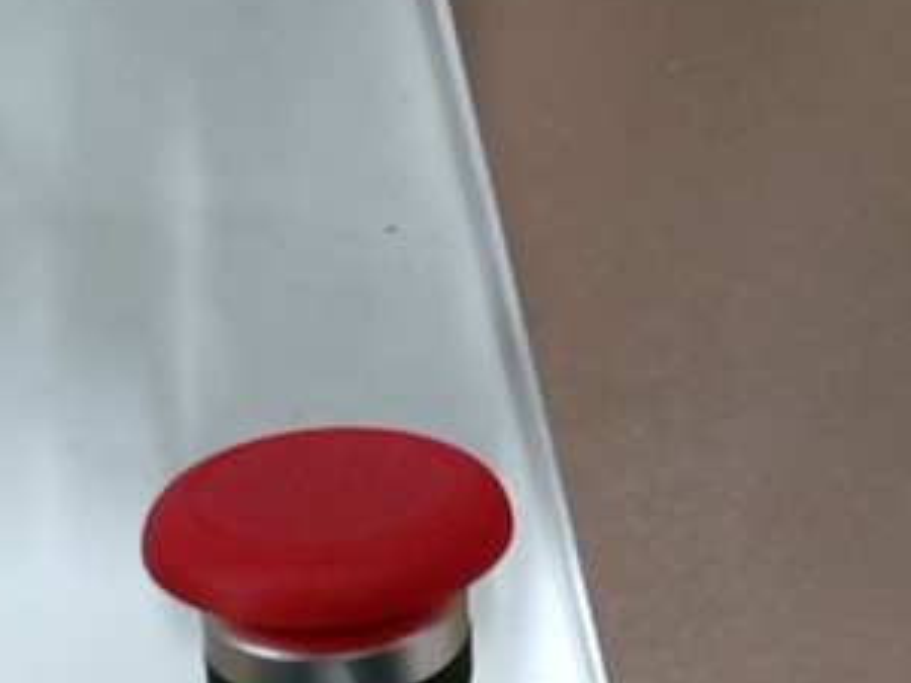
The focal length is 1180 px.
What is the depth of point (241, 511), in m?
0.13
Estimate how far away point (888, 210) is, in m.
0.32
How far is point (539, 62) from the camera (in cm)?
31.9
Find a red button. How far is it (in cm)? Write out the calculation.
Pixel: (314, 538)
Endpoints: (144, 541), (508, 541)
Apparent span = 508 − 144 = 364 px
True span ≈ 3.9 cm
Depth = focal length × true span ÷ apparent span = 1180 × 3.9 ÷ 364 = 12.6 cm
